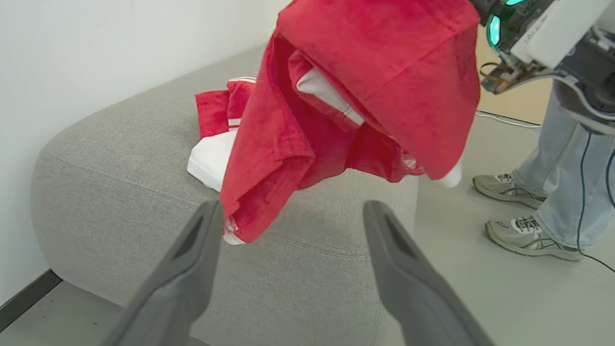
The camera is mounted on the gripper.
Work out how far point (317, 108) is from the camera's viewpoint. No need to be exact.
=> 25 centimetres from the camera.
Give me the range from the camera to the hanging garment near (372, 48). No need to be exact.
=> Approximately 19 centimetres.
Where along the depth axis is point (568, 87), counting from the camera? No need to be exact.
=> It's about 20 centimetres away.
